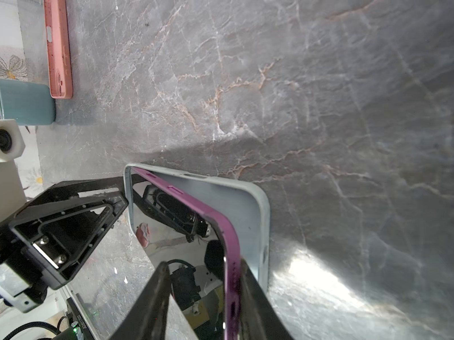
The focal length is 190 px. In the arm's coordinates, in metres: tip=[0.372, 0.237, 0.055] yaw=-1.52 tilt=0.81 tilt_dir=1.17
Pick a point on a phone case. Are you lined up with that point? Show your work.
Phone case: pixel (250, 206)
Going straight down, the gripper lands at: (243, 238)
Error right in the image ≈ 0.006 m
Error up in the image ≈ 0.023 m
Image right, in the arm's axes = (cos(yaw), sin(yaw)) = (cos(-1.52), sin(-1.52)) = (0.051, -0.999)
Image up, in the arm's axes = (-sin(yaw), cos(yaw)) = (0.999, 0.051)
Move = error right × image right + error up × image up = 0.006 × (0.051, -0.999) + 0.023 × (0.999, 0.051) = (0.023, -0.005) m
New position = tip + move = (0.372, 0.237) + (0.023, -0.005) = (0.395, 0.232) m
Distance to move = √(0.023² + (-0.005)²) = 0.024 m
Lined up (within 0.02 m)? 0.024 ≥ 0.02, so no
